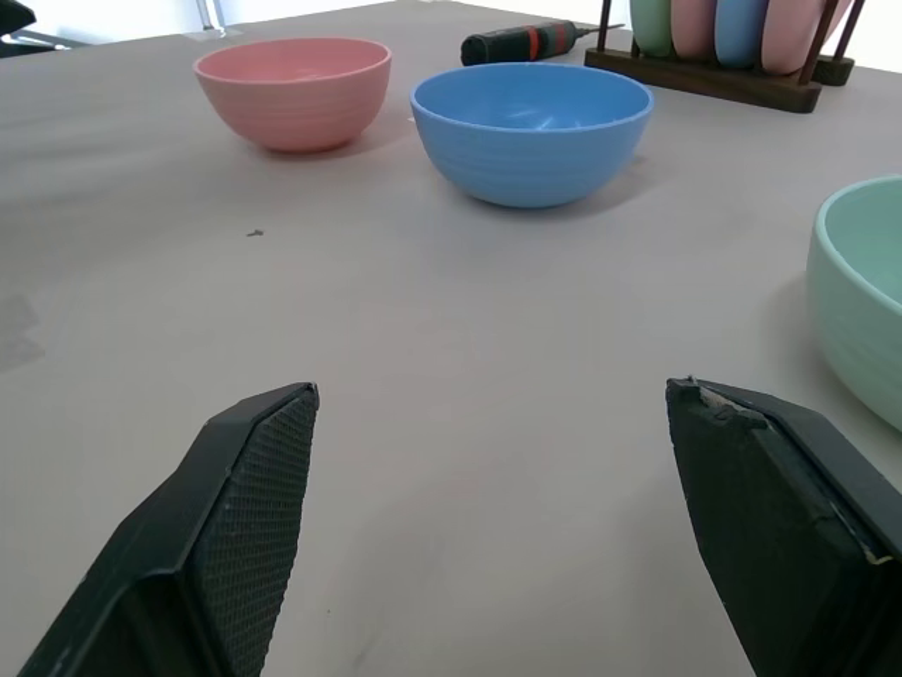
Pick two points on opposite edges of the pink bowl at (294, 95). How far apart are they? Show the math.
Real size: about 10.8 cm
Endpoints: (206, 95), (384, 95)
Size in the image = 384 - 206 = 178 px
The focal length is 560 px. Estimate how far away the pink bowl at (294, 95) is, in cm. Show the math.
Distance = focal length * real size / size in the image = 560 * 10.8 / 178 = 34.0 cm
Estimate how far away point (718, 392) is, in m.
0.086
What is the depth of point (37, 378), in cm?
21.5
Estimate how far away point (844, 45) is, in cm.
46.8
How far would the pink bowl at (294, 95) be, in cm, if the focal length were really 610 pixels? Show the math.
Distance = focal length * real size / size in the image = 610 * 10.8 / 178 = 37.0 cm
